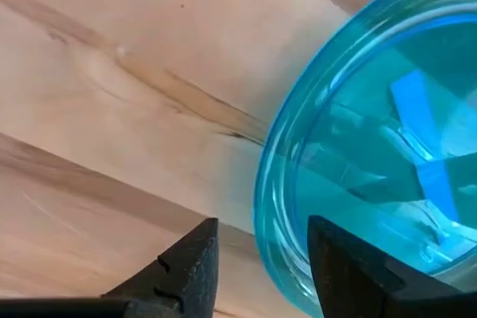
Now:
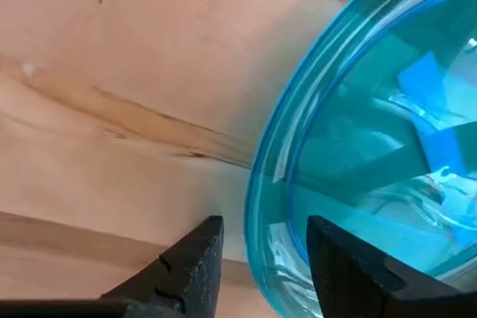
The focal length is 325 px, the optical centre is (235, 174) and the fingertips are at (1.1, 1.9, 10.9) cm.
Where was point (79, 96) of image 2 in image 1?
[154, 76]
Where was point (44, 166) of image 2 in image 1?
[116, 129]
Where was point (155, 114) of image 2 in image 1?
[209, 97]
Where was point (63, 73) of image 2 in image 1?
[145, 57]
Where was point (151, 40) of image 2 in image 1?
[214, 39]
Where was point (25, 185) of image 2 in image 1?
[99, 143]
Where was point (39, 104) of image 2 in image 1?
[123, 79]
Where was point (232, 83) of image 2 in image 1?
[269, 79]
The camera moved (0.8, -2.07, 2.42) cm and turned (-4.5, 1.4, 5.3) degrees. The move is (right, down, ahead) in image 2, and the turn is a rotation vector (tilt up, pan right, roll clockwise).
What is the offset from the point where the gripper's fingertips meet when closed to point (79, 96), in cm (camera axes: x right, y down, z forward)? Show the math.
Same point in image 1: (154, 76)
Lens distortion: small
Corrected for the turn = (154, 76) rotated by (4.5, -1.4, -5.3) degrees = (133, 55)
Disparity in x = 133 - 79 = 54 px
Pixels from centre = 133 - 235 = -102 px
Depth = (focal length * move right - pixels from centre * move ahead) / disparity = (325 * 0.8 - (-102) * 2.42) / 54 = (260 - (-246.84)) / 54 = 506.84 / 54 = 9.4 cm
Right of the camera = (x - centre x) * depth / focal length = (79 - 235) * 9.4 / 325 = -4.5 cm
Down from the camera = (y - centre y) * depth / focal length = (96 - 174) * 9.4 / 325 = -2.3 cm
Offset = (right, down, depth) - fingertips = (-4.5, -2.3, 9.4) - (1.1, 1.9, 10.9) = (-5.6, -4.2, -1.5) cm
Between the fingers? no
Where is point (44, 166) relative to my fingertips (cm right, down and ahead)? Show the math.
Same point in image 1: (116, 129)
Lens distortion: small
Corrected for the turn = (116, 129) rotated by (4.5, -1.4, -5.3) degrees = (100, 114)
Disparity in x = 100 - 44 = 56 px
Pixels from centre = 100 - 235 = -135 px
Depth = (focal length * move right - pixels from centre * move ahead) / disparity = (325 * 0.8 - (-135) * 2.42) / 56 = (260 - (-326.7)) / 56 = 586.7 / 56 = 10.5 cm
Right of the camera = (x - centre x) * depth / focal length = (44 - 235) * 10.5 / 325 = -6.2 cm
Down from the camera = (y - centre y) * depth / focal length = (166 - 174) * 10.5 / 325 = -0.3 cm
Offset = (right, down, depth) - fingertips = (-6.2, -0.3, 10.5) - (1.1, 1.9, 10.9) = (-7.3, -2.2, -0.4) cm
Between the fingers? no
